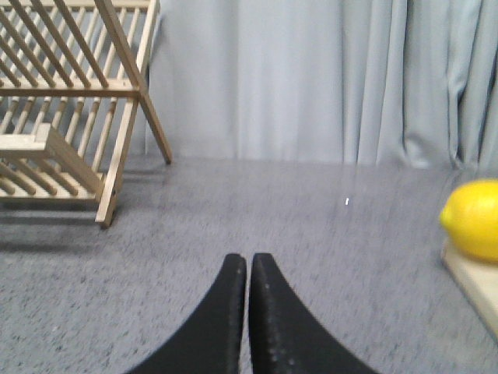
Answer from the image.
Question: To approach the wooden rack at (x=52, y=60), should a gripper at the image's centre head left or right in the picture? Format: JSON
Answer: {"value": "left"}

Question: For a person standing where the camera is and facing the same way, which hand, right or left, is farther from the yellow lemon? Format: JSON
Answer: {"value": "left"}

